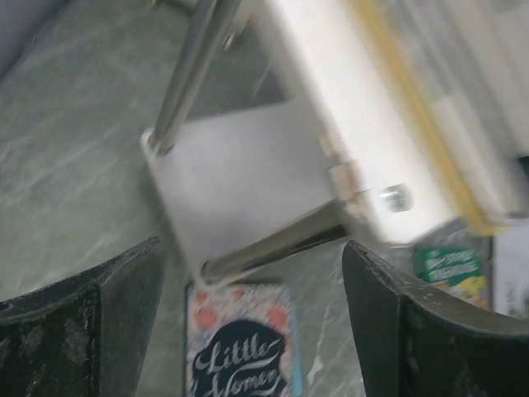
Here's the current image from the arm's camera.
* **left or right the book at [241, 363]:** Left
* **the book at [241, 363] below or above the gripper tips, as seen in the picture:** Below
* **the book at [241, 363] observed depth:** 17 inches
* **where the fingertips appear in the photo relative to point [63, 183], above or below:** Below
